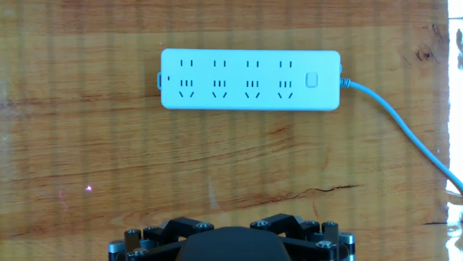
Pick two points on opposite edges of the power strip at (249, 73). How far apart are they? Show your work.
Physical size ≈ 7.4 cm
Endpoints: (249, 50), (249, 110)
Size in the image = 110 − 50 = 60 px
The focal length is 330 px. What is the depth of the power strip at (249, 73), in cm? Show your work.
Distance = focal length × physical size / size in the image = 330 × 7.4 / 60 = 40.7 cm
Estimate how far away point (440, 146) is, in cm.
44.5
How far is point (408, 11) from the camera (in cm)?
44.0
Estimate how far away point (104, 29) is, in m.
0.432
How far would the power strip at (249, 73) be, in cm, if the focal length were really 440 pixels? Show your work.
Distance = focal length × physical size / size in the image = 440 × 7.4 / 60 = 54.3 cm
